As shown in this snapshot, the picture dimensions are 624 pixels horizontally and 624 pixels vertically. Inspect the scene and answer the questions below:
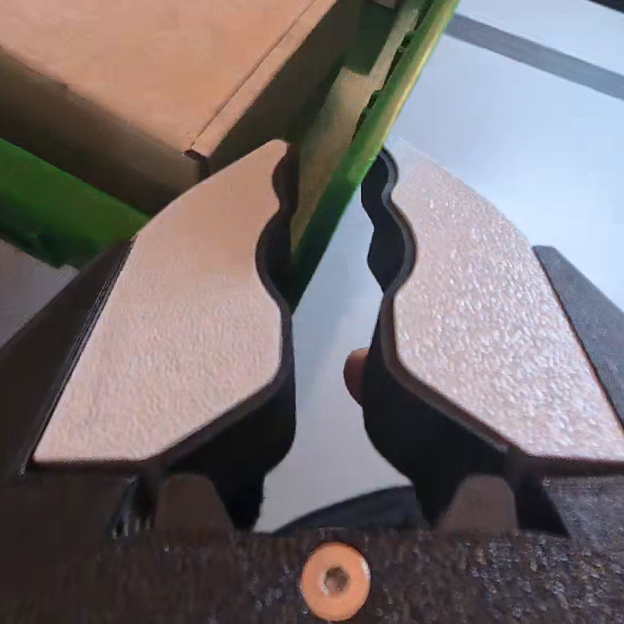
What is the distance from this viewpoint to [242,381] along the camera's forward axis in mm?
76

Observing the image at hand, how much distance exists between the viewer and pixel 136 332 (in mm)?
82

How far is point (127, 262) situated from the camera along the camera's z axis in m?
0.09

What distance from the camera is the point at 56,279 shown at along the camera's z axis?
0.31m

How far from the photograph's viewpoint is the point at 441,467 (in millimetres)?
75

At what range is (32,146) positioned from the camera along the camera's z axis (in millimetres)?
177

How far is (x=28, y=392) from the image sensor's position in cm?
7.6

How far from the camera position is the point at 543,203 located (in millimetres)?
400

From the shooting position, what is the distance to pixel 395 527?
26.2cm

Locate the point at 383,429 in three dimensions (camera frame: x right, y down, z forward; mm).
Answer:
(10, 15, 83)
